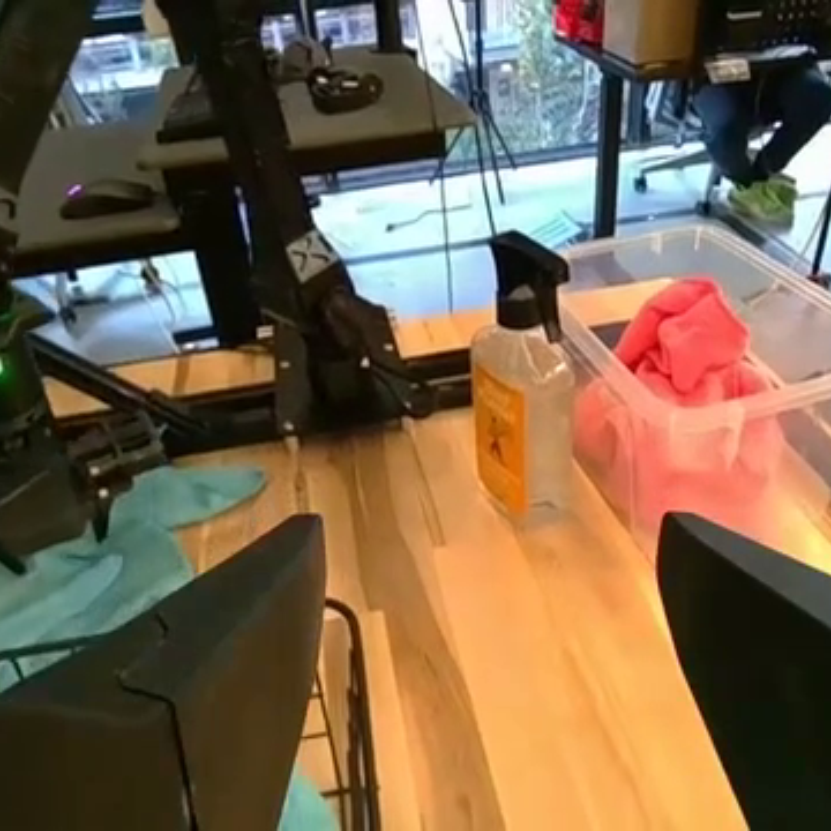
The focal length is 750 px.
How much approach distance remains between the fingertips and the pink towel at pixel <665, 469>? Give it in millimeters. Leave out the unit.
373

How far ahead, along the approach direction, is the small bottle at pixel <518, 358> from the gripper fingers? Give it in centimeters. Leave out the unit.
39.4

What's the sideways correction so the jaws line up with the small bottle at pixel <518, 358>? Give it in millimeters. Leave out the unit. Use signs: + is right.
47

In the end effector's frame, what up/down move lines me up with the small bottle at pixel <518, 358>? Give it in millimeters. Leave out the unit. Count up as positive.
-87

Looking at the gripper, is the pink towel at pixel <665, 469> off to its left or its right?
right

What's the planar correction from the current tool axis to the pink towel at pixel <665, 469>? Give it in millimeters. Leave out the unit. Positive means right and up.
[149, -160]

